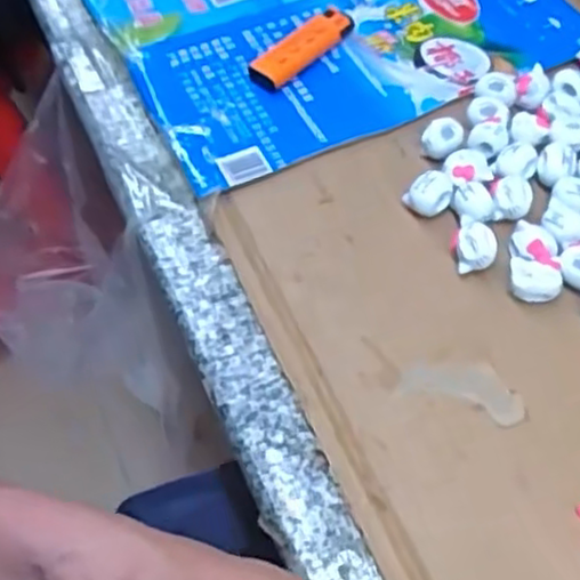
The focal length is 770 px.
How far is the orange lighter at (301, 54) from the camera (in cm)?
50.7
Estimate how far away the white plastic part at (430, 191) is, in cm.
43.3
